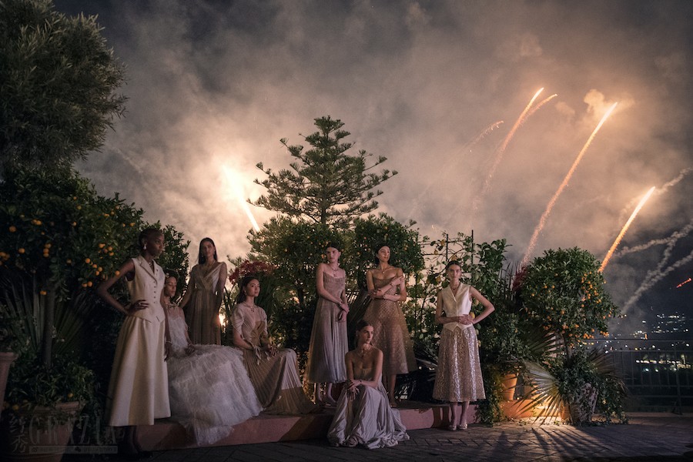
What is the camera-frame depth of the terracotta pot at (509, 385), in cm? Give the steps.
Opposite edges: (509, 373), (509, 401)
Physical size parallel to the image plane: about 33.4 cm
Size in the image = 401 - 373 = 28 px
Focal length: about 610 px
Distance = focal length * physical size / size in the image = 610 * 33.4 / 28 = 727.6 cm
